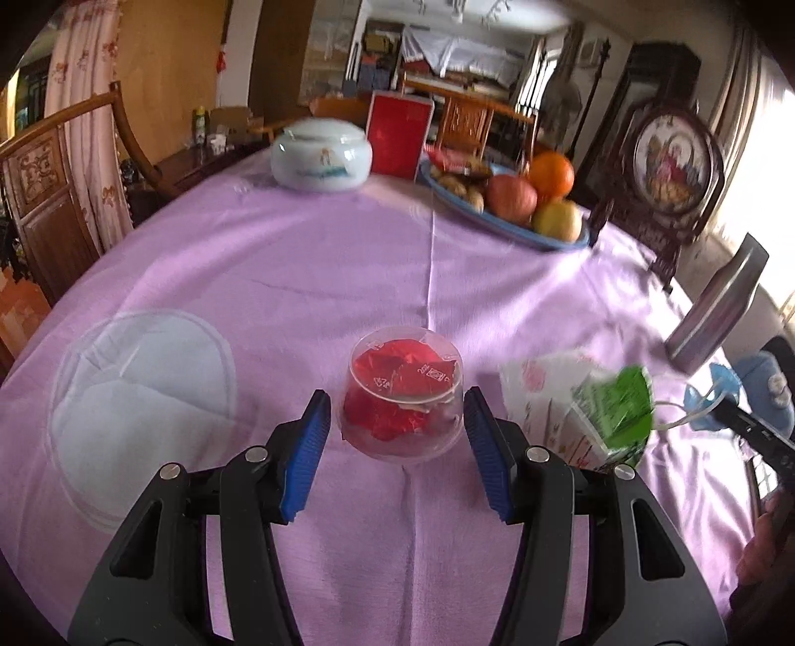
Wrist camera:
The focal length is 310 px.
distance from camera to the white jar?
Maybe 31.9 centimetres.
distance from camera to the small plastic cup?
Maybe 10.5 centimetres.
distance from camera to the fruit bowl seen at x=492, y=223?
Maybe 37.7 centimetres.
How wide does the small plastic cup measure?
I'd estimate 4.6 centimetres.
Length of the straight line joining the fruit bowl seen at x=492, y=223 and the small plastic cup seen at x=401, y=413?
Close to 33.9 centimetres.
